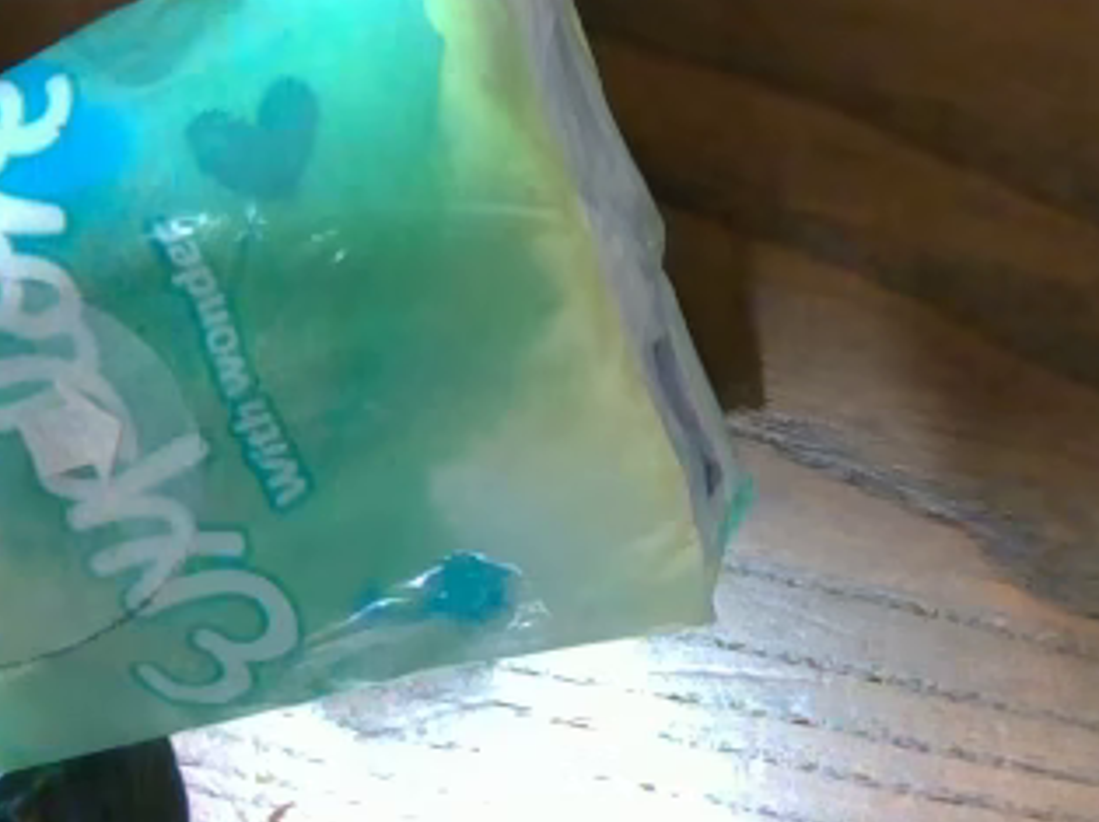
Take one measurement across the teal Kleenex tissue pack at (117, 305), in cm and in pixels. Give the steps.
True span ≈ 4.3 cm
Endpoints: (38, 56), (249, 715)
Apparent span = √((249 - 38)² + (715 - 56)²) = 692 px
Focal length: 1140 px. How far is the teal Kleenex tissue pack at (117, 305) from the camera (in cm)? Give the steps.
Depth = focal length · true span / apparent span = 1140 · 4.3 / 692 = 7.1 cm
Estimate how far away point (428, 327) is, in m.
0.067
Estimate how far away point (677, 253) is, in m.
0.097
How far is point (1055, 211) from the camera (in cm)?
9.6
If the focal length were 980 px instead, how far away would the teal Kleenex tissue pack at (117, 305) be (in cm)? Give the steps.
Depth = focal length · true span / apparent span = 980 · 4.3 / 692 = 6.1 cm
